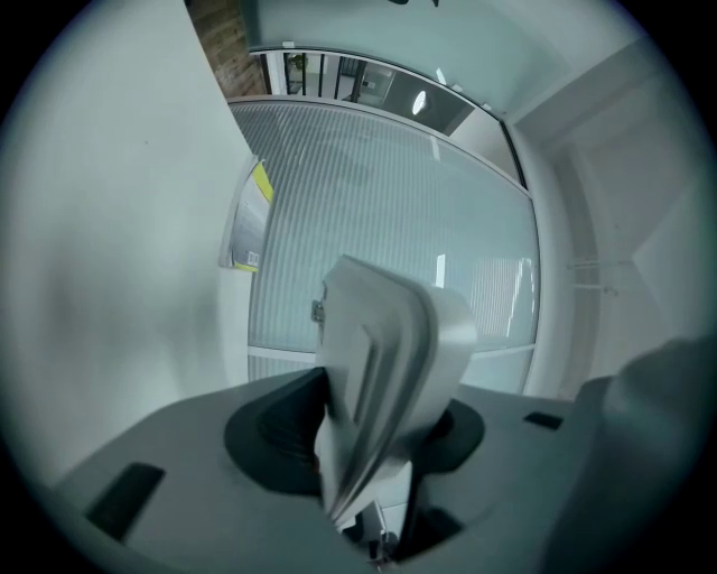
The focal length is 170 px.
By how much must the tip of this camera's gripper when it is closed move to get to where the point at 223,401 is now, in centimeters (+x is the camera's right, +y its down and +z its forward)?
(-6.5, -0.5, -5.9)

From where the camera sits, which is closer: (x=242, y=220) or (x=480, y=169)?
(x=242, y=220)

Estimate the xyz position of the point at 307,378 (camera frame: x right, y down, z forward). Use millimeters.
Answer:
(-31, 55, 93)

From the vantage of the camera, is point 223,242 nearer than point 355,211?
Yes

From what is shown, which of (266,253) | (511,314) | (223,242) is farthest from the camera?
(511,314)

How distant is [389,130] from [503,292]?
0.790 meters

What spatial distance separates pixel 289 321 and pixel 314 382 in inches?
15.58

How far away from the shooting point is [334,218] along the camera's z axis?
47.3 cm

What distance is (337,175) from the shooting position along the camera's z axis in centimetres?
47.4

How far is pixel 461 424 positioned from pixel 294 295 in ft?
1.525

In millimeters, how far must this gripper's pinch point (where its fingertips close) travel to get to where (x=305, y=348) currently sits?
400

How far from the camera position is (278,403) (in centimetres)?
6.2

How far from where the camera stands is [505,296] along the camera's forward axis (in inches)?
22.92

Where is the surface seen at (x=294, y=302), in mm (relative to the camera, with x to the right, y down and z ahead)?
(-181, 43, 455)

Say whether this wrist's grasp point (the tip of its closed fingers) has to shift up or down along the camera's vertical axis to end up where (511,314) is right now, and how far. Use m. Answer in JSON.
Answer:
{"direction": "down", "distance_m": 0.069}

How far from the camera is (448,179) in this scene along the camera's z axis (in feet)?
1.753

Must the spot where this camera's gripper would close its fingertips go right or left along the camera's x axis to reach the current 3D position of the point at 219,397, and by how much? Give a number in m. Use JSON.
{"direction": "left", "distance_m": 0.069}

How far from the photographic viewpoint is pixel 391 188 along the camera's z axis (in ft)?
1.637

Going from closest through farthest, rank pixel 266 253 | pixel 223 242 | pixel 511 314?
pixel 223 242 < pixel 266 253 < pixel 511 314

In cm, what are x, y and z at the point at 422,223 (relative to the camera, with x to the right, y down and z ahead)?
(20.9, -20.7, 51.4)

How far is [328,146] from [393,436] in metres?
0.684

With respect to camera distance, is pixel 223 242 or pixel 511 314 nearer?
pixel 223 242

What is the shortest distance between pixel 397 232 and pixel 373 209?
102 mm

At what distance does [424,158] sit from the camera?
0.521m

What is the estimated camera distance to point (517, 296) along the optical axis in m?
0.602

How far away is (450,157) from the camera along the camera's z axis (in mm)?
541

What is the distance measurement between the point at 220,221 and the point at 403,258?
1.505 ft
